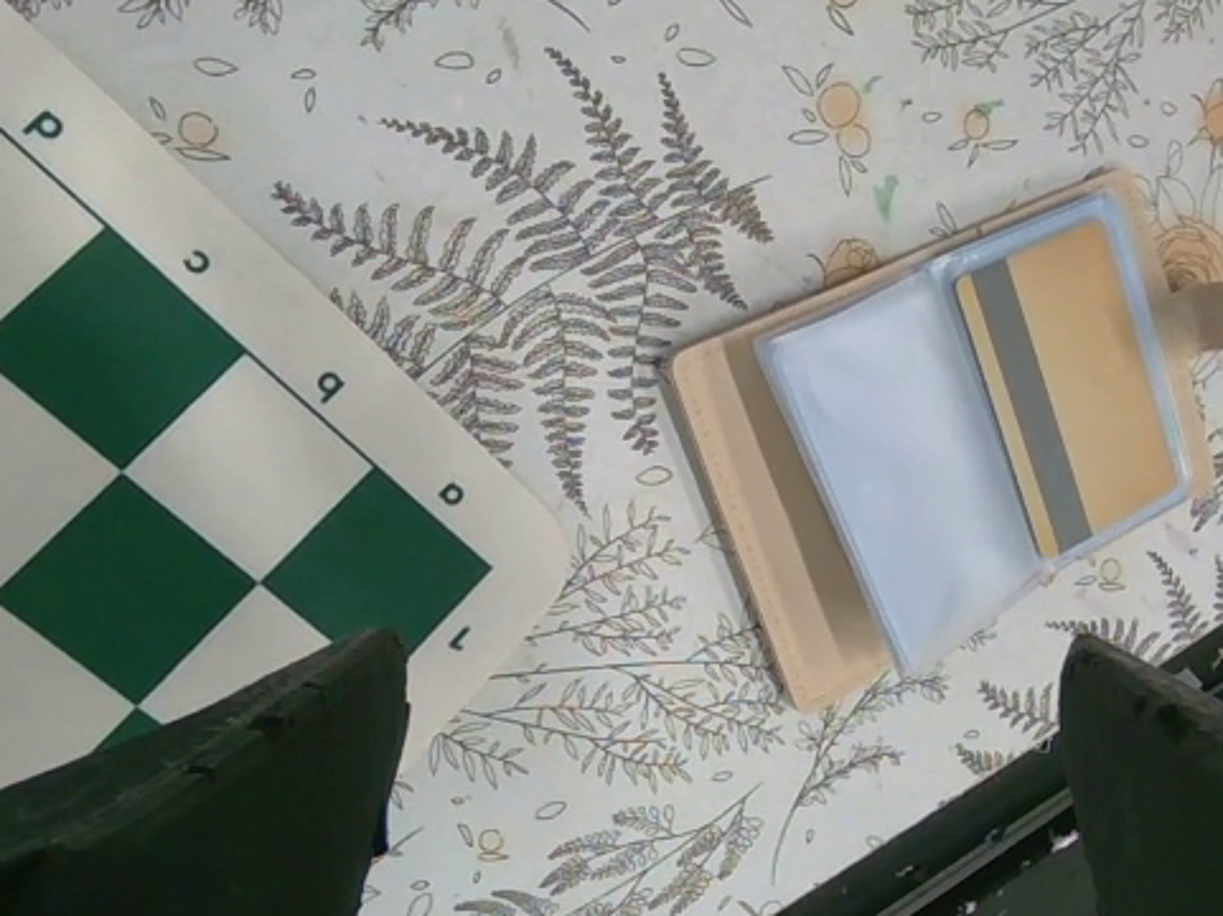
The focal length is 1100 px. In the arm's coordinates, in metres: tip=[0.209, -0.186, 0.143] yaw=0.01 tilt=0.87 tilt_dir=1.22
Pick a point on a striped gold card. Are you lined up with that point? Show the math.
Striped gold card: pixel (1046, 304)
Where the gripper would land if it went straight down: (530, 555)
Gap right in the image ≈ 0.144 m
Gap up in the image ≈ 0.067 m
Image right, in the arm's axes = (cos(yaw), sin(yaw)) = (cos(0.01), sin(0.01)) = (1.000, 0.010)
Image up, in the arm's axes = (-sin(yaw), cos(yaw)) = (-0.010, 1.000)
Move = gap right × image right + gap up × image up = 0.144 × (1.000, 0.010) + 0.067 × (-0.010, 1.000) = (0.143, 0.068) m
Target = tip + move = (0.209, -0.186) + (0.143, 0.068) = (0.352, -0.118) m
Distance to move = √(0.143² + 0.068²) = 0.158 m
Lined up (within 0.02 m)? 0.158 ≥ 0.02, so no
